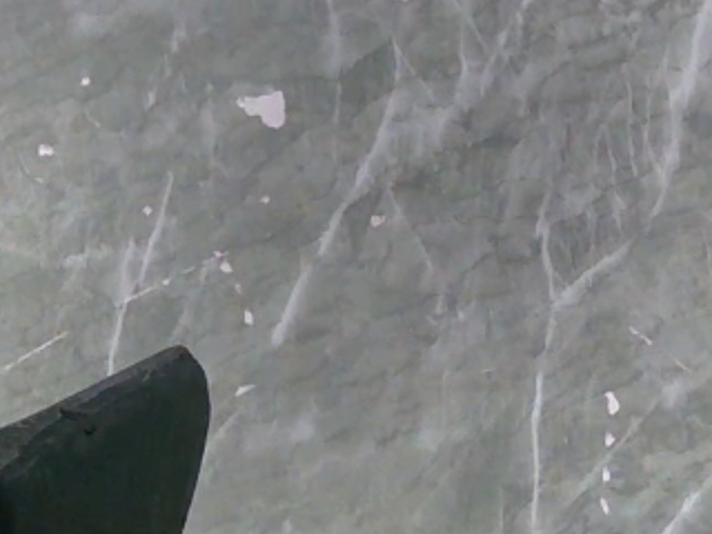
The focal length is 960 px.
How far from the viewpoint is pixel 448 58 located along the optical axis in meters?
0.293

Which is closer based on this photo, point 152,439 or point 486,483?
point 152,439

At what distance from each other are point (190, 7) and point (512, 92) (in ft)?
0.326

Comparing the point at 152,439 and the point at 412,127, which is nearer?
the point at 152,439

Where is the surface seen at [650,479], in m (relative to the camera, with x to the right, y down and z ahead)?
(0.089, 0.065, 0.282)

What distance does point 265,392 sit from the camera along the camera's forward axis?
0.937 ft

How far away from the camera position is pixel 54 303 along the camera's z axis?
28.8 cm

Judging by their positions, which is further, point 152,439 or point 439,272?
point 439,272

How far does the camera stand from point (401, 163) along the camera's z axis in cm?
29.1

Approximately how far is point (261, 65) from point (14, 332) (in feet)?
0.339

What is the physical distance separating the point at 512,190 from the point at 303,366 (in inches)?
3.20

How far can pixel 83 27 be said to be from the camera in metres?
0.295

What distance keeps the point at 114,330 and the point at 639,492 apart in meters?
0.161

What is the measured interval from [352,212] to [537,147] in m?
0.060

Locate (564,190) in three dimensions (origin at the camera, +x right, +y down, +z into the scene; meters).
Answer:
(0.064, -0.024, 0.290)

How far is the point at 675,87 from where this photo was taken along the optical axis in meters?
0.292

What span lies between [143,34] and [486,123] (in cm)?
10.4

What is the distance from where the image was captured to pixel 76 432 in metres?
0.112

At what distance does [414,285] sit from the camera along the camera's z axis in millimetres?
287

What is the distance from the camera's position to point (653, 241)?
0.944 feet

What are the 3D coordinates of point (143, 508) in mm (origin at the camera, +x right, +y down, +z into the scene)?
(-27, 31, 130)
